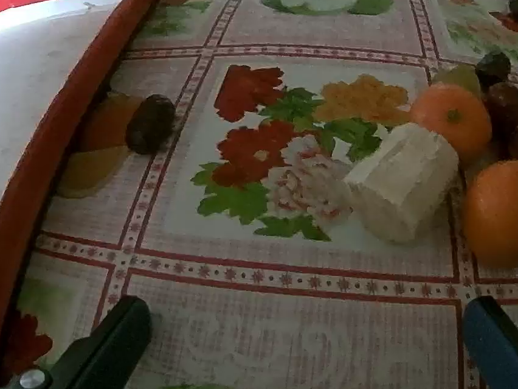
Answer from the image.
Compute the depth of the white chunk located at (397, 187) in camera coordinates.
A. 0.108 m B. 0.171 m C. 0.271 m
A
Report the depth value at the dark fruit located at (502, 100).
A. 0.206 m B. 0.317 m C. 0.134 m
C
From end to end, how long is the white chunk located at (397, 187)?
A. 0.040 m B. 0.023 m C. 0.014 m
A
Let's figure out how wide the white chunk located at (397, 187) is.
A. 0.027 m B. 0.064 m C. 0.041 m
A
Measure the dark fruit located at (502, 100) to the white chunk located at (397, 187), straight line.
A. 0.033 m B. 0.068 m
B
